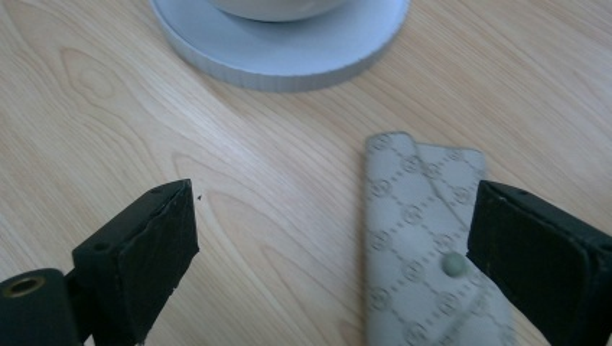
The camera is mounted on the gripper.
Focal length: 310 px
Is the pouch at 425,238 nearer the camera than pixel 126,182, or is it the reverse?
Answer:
The pouch at 425,238
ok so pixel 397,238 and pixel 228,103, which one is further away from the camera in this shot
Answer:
Pixel 228,103
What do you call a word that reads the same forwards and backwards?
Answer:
It is called a palindrome.
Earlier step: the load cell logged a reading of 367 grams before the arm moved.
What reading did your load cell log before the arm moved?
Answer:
367 grams
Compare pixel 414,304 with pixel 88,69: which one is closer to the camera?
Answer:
Pixel 414,304
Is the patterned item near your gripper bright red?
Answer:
No, it's greyish beige.
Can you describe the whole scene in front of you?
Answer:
Your black gripper fingers are above a light wood-grain surface. A greyish-beige patterned item with a snap-like button lies near the right finger. At the top, a pale round object sits on a light blue-grey round base, both cut off by the edge of the view.
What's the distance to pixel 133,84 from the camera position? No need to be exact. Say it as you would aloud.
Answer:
Eighteen centimetres
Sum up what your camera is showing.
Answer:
A patterned, greyish-beige flat item lies on a light wooden surface between your black gripper fingers, with a round blue-grey base partly visible at the top.
